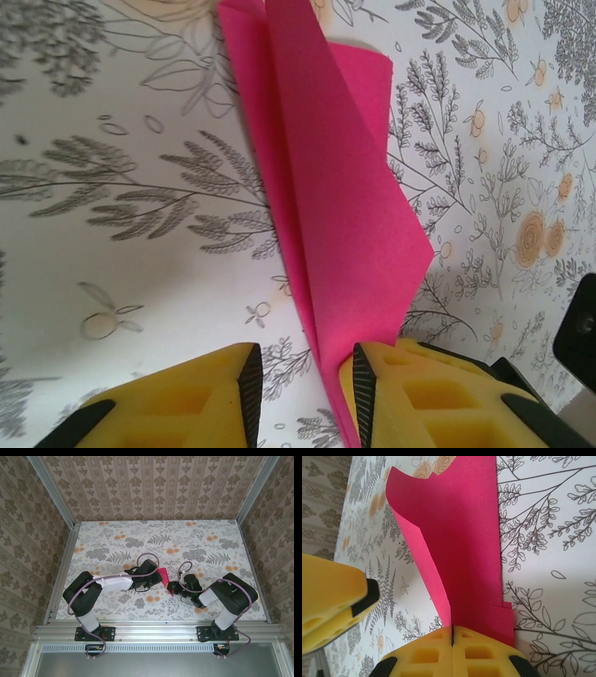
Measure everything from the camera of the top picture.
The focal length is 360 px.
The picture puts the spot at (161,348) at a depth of 112 mm.
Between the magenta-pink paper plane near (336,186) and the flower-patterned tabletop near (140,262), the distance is 62 mm.
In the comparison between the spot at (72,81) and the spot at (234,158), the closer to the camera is the spot at (72,81).
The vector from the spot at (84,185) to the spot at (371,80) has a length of 105 mm.
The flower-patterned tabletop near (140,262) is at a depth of 104 mm.
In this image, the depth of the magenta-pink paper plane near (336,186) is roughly 110 mm.
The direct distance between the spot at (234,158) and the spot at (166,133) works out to 22 mm.
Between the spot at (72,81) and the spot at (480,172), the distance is 187 mm.
